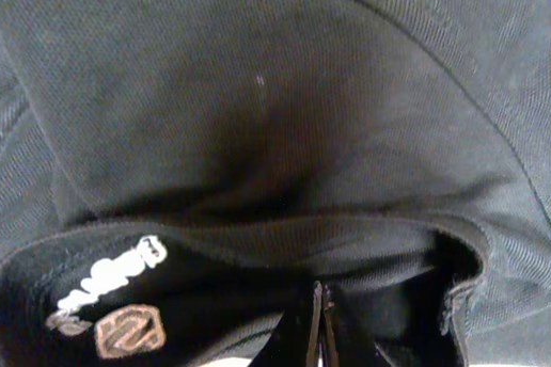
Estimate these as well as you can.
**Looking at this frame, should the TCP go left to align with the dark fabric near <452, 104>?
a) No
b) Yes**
a

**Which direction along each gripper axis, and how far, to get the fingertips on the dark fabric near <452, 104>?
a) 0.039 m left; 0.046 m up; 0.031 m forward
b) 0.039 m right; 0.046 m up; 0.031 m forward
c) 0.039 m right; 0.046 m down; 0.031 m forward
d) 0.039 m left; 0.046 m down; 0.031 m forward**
b

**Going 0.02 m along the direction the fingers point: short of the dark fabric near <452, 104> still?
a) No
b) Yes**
b

